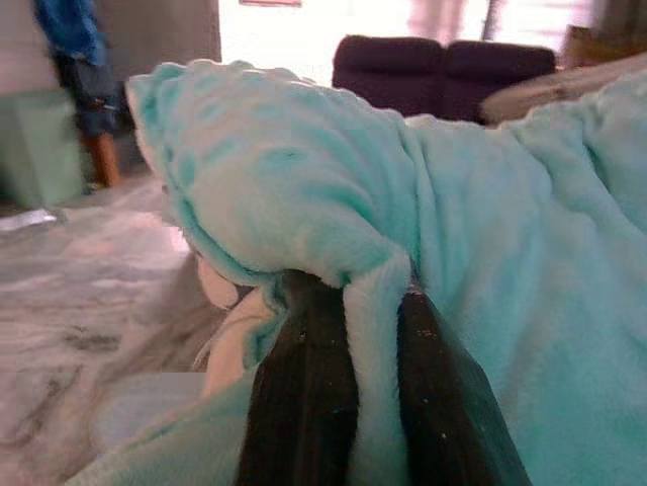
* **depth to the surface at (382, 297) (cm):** 6.6
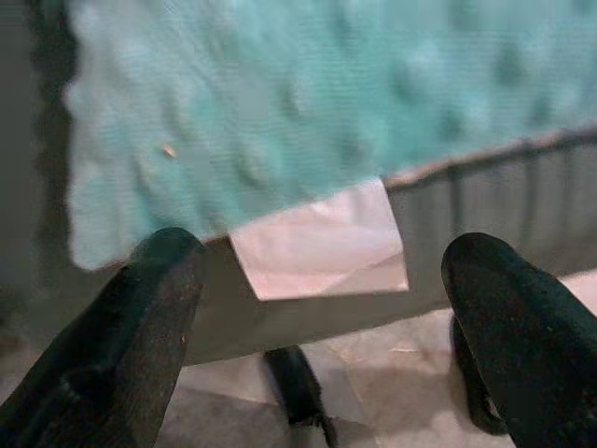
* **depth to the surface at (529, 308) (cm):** 6.9
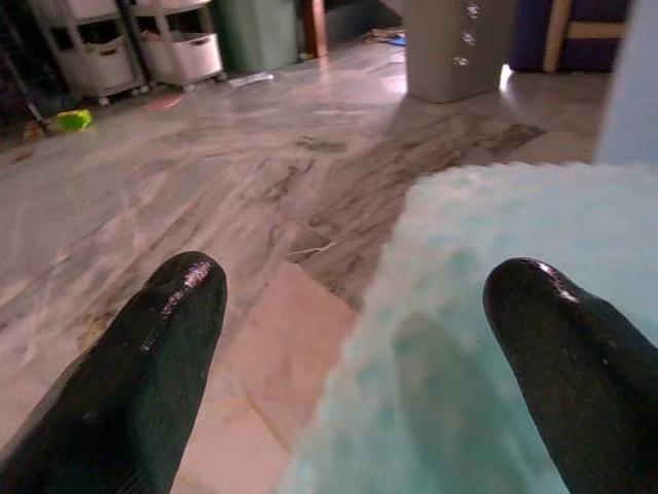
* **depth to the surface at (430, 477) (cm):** 11.3
